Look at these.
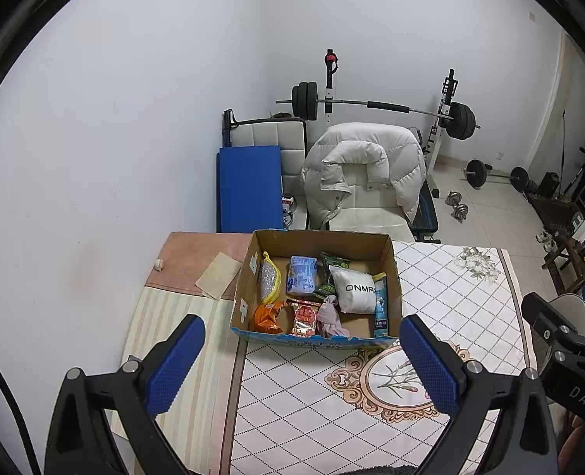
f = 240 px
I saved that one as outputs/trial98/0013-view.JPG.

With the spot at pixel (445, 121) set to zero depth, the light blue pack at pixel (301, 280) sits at -96 cm.
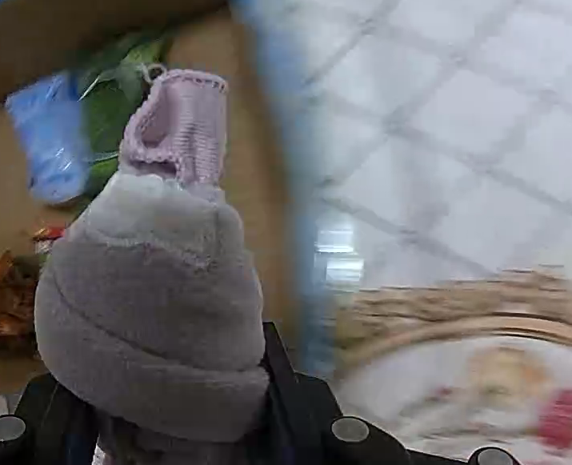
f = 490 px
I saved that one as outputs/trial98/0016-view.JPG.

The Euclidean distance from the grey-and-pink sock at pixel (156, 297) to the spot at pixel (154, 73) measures 28 cm.
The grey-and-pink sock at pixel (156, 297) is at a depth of 8 cm.
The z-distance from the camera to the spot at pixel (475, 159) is 28 cm.
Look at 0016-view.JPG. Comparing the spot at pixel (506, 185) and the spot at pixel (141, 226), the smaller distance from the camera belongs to the spot at pixel (141, 226).
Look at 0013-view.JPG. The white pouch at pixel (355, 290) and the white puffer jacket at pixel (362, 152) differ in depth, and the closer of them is the white pouch.
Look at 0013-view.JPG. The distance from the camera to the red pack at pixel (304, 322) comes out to 50 cm.
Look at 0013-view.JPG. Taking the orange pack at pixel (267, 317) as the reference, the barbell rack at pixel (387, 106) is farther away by 105 cm.
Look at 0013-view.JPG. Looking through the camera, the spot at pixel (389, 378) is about 43 cm away.
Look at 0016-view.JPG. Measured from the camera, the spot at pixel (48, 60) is 34 cm away.
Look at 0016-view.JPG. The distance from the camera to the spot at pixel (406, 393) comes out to 30 cm.
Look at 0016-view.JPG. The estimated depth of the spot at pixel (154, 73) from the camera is 32 cm.
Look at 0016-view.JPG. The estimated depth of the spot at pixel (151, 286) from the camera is 8 cm.
